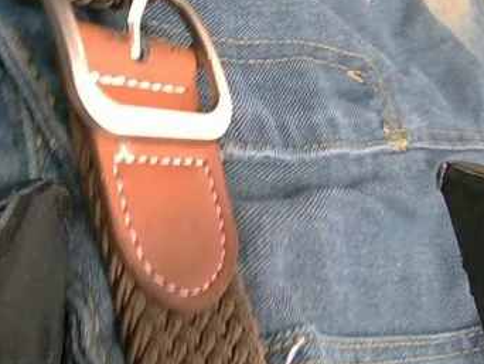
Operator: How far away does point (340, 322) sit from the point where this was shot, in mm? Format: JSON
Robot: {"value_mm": 172}
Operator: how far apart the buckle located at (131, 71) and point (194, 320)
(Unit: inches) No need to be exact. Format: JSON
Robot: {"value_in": 2}
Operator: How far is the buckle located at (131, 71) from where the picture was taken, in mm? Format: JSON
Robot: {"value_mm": 117}
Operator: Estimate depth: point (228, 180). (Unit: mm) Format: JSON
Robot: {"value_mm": 146}
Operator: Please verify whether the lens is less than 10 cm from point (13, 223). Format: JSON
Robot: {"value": true}
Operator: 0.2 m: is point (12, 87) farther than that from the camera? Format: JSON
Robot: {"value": false}
